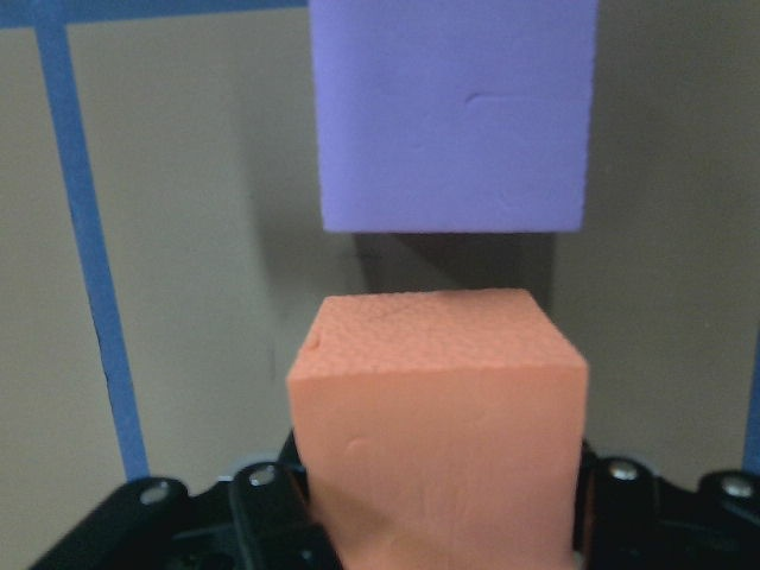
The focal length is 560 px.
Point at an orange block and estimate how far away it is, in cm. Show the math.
Location: (439, 403)
Edge pixels: (295, 429), (582, 429)
Span in the image = 582 - 295 = 287 px
Real span ≈ 5.8 cm
Distance from the camera = focal length * real span / span in the image = 560 * 5.8 / 287 = 11.3 cm
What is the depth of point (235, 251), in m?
0.194
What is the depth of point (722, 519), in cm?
9.3
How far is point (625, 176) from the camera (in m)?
0.185
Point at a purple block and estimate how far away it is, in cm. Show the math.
Location: (455, 101)
Edge pixels: (317, 116), (588, 116)
Span in the image = 588 - 317 = 271 px
Real span ≈ 5.9 cm
Distance from the camera = focal length * real span / span in the image = 560 * 5.9 / 271 = 12.2 cm
